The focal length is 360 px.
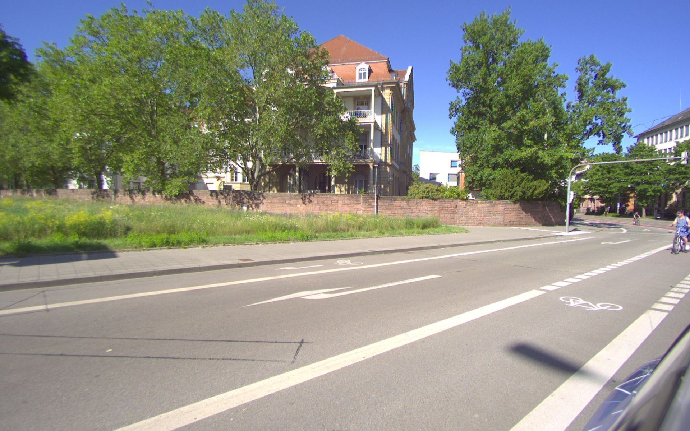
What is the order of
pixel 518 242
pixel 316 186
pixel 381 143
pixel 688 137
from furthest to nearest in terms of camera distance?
pixel 688 137 > pixel 316 186 > pixel 381 143 > pixel 518 242

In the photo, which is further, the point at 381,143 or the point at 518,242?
the point at 381,143

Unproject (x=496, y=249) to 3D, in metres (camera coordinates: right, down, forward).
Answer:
(6.18, 1.47, 14.16)

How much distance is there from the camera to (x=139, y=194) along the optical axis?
122ft

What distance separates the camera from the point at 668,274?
8.99 m

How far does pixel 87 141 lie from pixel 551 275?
1727 inches

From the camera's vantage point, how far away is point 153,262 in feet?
28.8

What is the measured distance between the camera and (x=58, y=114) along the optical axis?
102 ft

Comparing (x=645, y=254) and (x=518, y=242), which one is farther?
(x=518, y=242)

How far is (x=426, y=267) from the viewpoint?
9563mm

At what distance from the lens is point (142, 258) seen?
29.8 feet

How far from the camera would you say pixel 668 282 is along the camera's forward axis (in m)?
7.75

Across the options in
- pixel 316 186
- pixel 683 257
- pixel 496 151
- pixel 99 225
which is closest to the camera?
pixel 99 225

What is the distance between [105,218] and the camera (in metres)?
11.7

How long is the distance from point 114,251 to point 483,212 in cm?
2820

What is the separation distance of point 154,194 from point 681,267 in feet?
128

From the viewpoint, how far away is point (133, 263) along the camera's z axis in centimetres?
856

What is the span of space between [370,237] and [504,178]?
69.2ft

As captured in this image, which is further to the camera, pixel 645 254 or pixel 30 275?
pixel 645 254

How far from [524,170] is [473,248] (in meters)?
22.5

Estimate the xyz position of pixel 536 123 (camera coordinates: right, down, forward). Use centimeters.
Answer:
(1694, -731, 3088)

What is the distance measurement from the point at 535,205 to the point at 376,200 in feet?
51.5

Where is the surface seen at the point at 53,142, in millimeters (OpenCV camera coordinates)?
(-28266, -6585, 35143)
